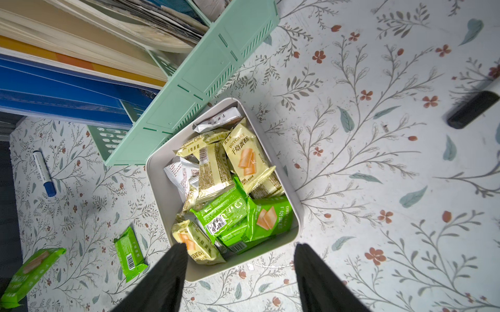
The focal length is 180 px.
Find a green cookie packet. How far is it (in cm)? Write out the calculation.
Pixel: (129, 252)
Opposite edges: (121, 236), (137, 275)
Size in pixels = sqrt((137 - 121)^2 + (275 - 236)^2) = 42 px
True size: about 7.7 cm
Depth = focal length * true size / size in pixels = 180 * 7.7 / 42 = 33.0 cm
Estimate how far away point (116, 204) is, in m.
0.386
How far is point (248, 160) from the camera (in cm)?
22.3
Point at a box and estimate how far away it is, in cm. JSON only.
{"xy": [165, 192], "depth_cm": 29.4}
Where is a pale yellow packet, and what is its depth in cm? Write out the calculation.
Pixel: (242, 145)
Opposite edges: (231, 131), (262, 182)
Size in pixels = sqrt((262 - 231)^2 + (182 - 131)^2) = 60 px
True size: about 7.6 cm
Depth = focal length * true size / size in pixels = 180 * 7.6 / 60 = 22.8 cm
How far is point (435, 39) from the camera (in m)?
0.204
